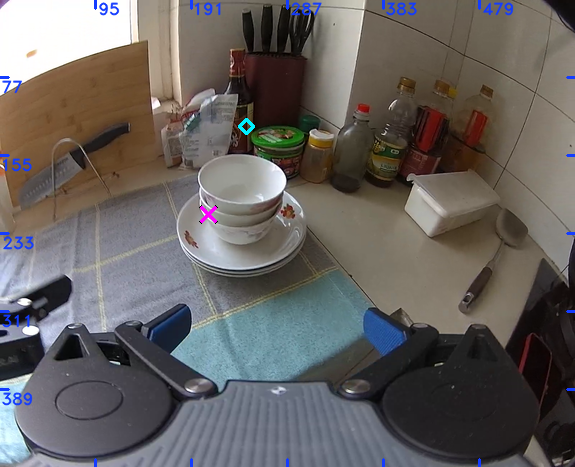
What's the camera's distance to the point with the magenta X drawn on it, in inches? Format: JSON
{"answer_in": 12.7}
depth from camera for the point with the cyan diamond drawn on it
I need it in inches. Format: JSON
{"answer_in": 19.9}
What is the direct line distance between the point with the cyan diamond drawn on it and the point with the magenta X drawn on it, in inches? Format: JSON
{"answer_in": 10.9}
